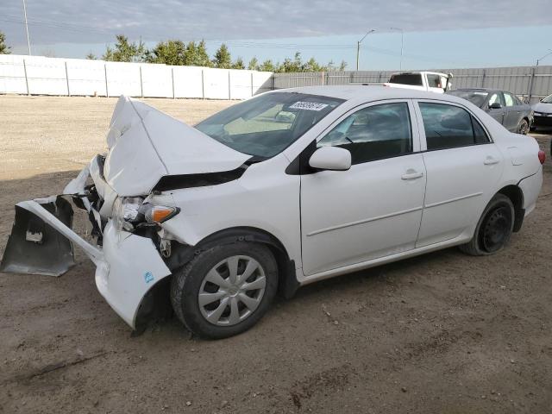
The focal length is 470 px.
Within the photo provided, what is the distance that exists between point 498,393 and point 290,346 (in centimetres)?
128

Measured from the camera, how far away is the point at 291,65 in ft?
237

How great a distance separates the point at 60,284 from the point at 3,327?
27.1 inches

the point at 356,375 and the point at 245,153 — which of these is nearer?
the point at 356,375

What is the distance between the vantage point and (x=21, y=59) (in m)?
32.9

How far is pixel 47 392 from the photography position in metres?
2.63

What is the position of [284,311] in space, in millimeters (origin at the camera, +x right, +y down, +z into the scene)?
(62, 796, 3576)

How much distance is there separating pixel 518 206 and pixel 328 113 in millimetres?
2549

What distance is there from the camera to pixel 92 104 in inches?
1069

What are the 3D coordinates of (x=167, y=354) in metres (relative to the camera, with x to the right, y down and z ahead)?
(-0.69, 0.94, 2.99)

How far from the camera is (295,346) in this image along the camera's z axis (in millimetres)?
3135

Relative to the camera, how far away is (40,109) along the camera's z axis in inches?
878

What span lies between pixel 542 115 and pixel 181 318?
16.1 m

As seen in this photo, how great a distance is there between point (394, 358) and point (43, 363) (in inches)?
86.3

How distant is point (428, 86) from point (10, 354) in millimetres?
16480

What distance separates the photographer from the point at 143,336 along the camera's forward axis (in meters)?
3.18

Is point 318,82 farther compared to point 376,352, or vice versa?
point 318,82

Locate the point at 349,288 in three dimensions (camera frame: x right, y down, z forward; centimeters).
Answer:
(63, 69, 400)

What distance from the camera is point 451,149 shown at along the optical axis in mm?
4117

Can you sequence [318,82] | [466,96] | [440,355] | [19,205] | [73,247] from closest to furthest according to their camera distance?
1. [440,355]
2. [19,205]
3. [73,247]
4. [466,96]
5. [318,82]

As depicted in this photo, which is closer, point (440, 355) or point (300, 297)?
point (440, 355)

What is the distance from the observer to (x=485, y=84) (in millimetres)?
27484

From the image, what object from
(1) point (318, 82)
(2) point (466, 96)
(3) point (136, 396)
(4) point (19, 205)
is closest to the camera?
(3) point (136, 396)
